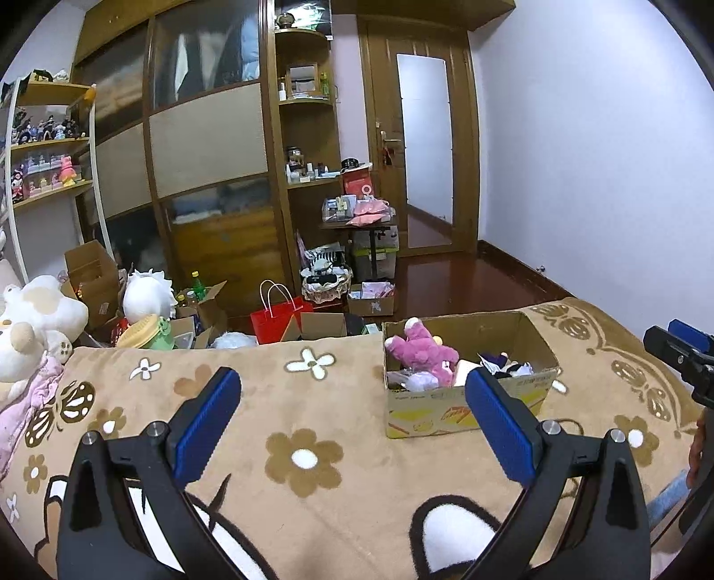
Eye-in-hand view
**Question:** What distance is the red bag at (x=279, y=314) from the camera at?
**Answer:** 99.9 cm

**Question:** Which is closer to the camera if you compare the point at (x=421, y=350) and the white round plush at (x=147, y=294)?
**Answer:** the point at (x=421, y=350)

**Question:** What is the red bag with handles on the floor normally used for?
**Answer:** Carrying shopping or gifts

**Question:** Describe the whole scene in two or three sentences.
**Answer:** A tan blanket with brown and white flower and butterfly patterns covers a large surface in a room, with an open cardboard box of plush toys sitting on it. Behind it are a tall wardrobe with sliding doors, shelves of small items, assorted boxes and bags, and a brown door with a tall glossy panel. Black gripper jaws with blue pads reach in from the bottom of the view.

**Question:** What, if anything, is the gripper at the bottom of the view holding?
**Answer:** The gripper at the bottom is not holding anything.

